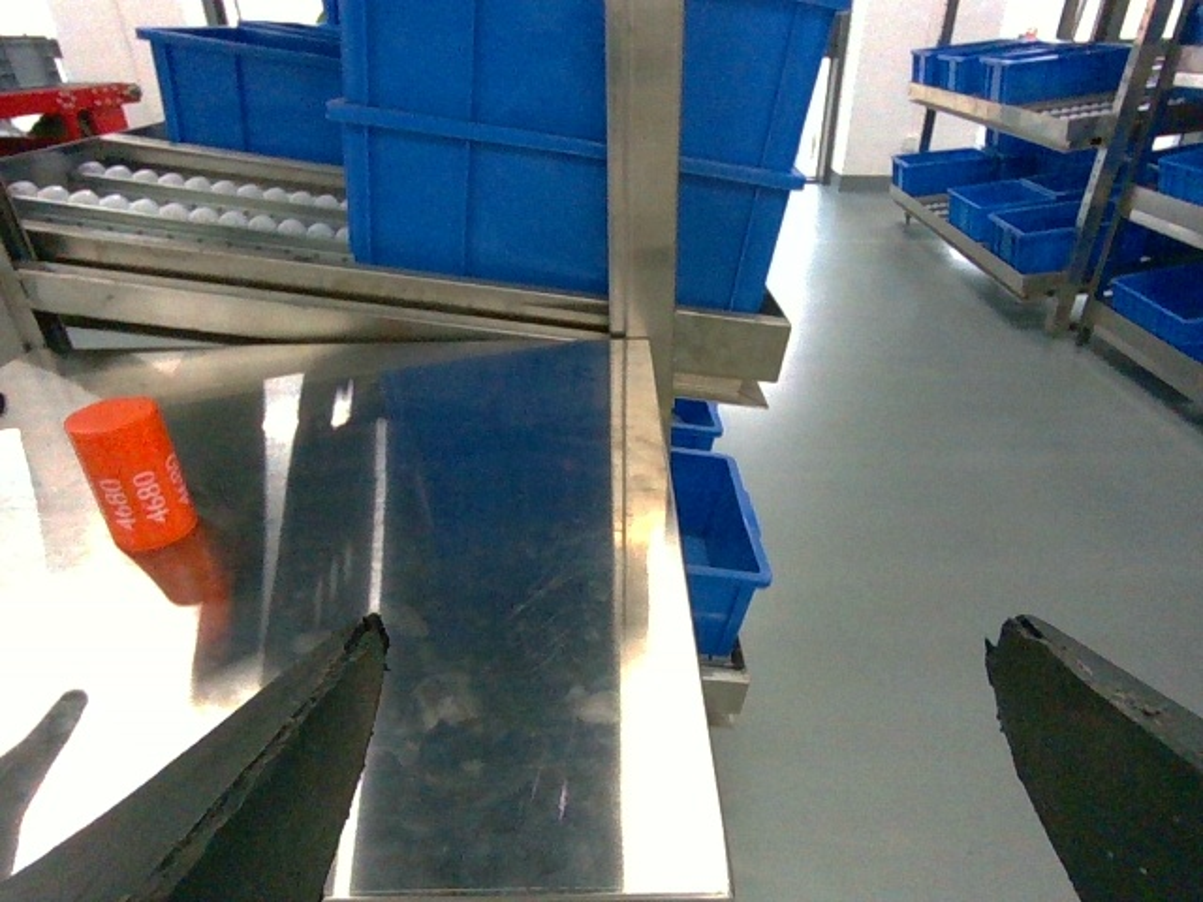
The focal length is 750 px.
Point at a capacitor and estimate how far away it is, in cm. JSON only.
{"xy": [132, 474], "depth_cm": 43.2}
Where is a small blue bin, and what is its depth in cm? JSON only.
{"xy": [724, 545], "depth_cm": 127.5}
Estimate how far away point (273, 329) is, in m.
0.764
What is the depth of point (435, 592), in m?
0.425
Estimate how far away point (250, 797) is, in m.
0.073
